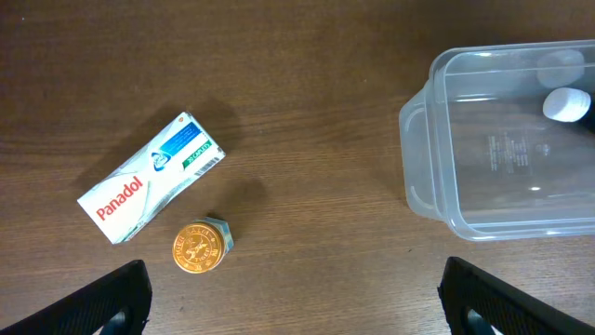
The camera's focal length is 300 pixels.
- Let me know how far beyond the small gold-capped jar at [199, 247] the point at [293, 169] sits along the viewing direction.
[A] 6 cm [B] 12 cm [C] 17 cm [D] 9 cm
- [A] 6 cm
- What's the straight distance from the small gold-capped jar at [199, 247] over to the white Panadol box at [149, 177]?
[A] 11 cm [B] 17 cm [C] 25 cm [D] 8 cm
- [D] 8 cm
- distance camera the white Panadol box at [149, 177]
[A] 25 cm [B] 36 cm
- [A] 25 cm
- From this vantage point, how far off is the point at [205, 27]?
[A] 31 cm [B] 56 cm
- [A] 31 cm
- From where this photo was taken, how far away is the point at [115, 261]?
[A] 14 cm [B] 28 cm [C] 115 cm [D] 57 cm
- [B] 28 cm
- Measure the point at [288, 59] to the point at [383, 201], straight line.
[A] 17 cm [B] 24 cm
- [A] 17 cm
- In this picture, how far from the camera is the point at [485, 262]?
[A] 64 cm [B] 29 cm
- [B] 29 cm
